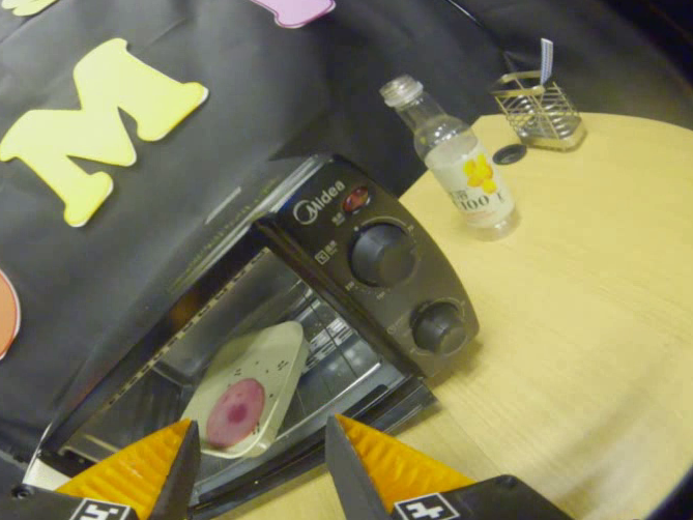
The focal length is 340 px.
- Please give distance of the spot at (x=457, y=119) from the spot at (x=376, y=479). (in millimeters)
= 320
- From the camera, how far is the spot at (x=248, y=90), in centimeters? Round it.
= 50
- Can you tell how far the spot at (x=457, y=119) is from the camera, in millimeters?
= 285
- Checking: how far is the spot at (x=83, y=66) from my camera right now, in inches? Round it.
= 15
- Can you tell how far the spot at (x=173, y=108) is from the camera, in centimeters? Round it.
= 46
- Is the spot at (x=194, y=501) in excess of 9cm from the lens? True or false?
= True.
